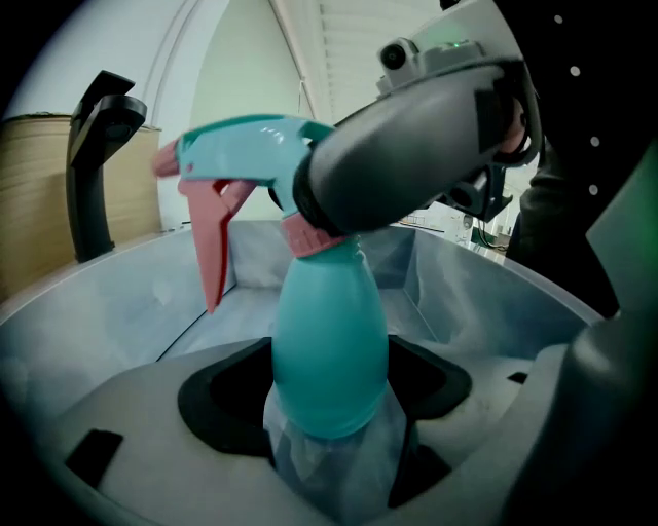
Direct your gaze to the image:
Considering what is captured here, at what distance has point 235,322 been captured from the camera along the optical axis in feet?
0.684

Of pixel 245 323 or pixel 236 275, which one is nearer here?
pixel 245 323

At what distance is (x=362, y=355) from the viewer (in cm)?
4.9

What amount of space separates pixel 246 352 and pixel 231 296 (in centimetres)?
27.5

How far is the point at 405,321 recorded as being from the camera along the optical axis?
8.53 inches

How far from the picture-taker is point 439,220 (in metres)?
3.442

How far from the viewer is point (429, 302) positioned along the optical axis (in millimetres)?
205

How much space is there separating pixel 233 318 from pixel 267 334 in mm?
69

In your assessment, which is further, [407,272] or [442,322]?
[407,272]

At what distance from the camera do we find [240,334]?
187mm

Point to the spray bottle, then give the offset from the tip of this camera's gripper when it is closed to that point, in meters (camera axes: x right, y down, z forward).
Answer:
[330,350], offset (-0.008, -0.024, -0.063)

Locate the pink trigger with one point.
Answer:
[210, 241]

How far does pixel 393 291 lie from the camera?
11.63 inches

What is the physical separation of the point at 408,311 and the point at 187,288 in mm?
346

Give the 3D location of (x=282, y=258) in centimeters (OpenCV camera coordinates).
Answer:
(-8.9, -0.6, 28.6)

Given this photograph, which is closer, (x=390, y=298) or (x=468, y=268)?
(x=468, y=268)

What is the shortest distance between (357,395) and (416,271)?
9.78 inches

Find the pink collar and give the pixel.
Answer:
[308, 237]

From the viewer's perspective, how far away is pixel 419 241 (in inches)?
9.48

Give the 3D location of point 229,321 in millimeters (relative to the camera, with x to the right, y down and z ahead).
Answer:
(-154, 92, 208)
